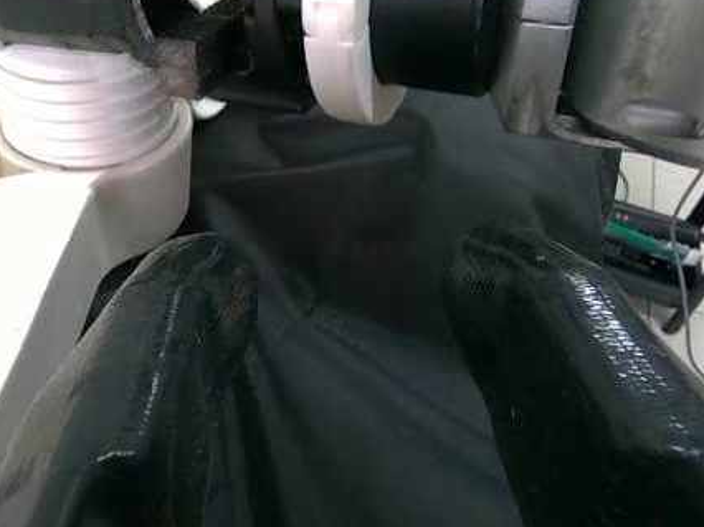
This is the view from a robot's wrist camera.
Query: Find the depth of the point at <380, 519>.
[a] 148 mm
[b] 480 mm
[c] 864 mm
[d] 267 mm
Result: [a] 148 mm
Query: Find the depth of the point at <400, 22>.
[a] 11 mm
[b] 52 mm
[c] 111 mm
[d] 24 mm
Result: [c] 111 mm
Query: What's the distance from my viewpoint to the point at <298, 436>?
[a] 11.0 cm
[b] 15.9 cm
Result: [b] 15.9 cm
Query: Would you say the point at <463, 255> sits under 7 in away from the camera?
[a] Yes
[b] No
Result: [a] Yes
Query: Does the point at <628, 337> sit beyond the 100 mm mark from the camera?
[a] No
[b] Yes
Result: [a] No
